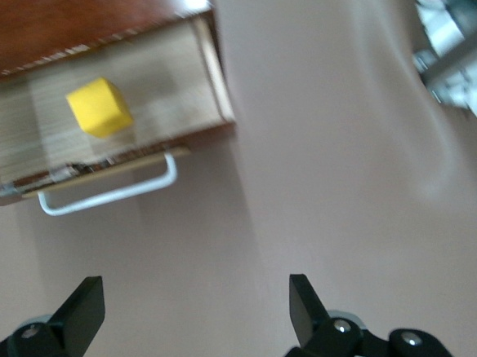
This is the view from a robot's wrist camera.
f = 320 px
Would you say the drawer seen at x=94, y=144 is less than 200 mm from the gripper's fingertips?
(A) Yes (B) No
(B) No
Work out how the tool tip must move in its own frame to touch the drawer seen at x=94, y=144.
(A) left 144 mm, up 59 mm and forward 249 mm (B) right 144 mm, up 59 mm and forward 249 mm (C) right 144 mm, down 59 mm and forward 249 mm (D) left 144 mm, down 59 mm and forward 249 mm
(A) left 144 mm, up 59 mm and forward 249 mm
